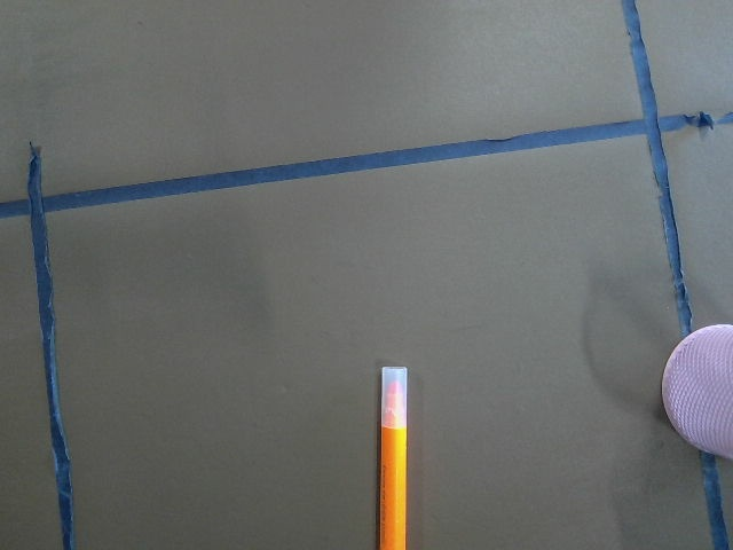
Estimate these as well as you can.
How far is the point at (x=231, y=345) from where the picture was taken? 33.5 cm.
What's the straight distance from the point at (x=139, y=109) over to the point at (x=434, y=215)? 20.3 cm.
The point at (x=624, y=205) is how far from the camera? 34.6 cm.
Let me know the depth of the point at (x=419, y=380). 33.6 cm.
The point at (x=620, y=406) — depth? 33.7 cm.
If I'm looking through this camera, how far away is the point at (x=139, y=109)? 34.4 cm.
